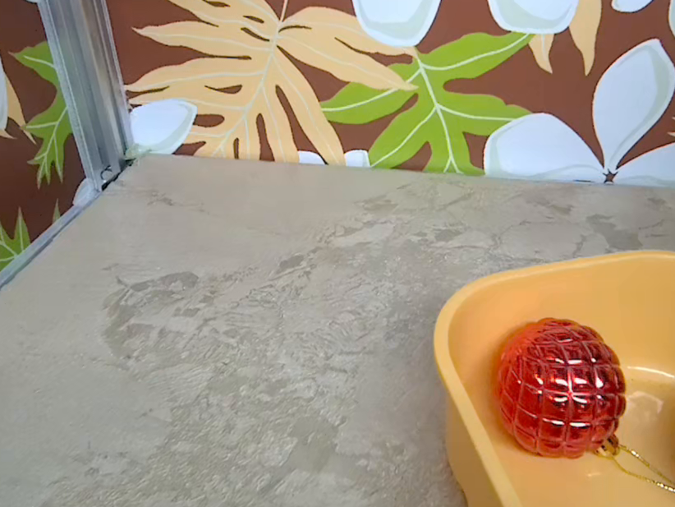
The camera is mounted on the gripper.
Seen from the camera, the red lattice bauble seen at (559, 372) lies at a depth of 233mm.
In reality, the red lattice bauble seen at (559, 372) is 53mm wide.
